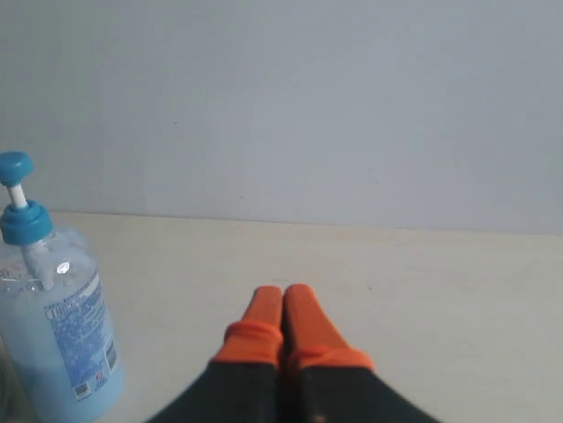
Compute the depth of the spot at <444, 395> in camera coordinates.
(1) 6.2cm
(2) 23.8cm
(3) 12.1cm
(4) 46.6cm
(4) 46.6cm
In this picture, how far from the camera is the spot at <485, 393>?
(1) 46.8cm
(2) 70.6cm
(1) 46.8cm
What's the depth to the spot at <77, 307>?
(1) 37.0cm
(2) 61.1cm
(1) 37.0cm
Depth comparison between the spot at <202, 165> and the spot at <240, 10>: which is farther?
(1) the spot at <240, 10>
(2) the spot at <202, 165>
(2) the spot at <202, 165>
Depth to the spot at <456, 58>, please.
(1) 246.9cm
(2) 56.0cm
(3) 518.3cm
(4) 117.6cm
(2) 56.0cm
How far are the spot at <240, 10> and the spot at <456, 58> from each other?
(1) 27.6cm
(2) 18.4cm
(1) 27.6cm
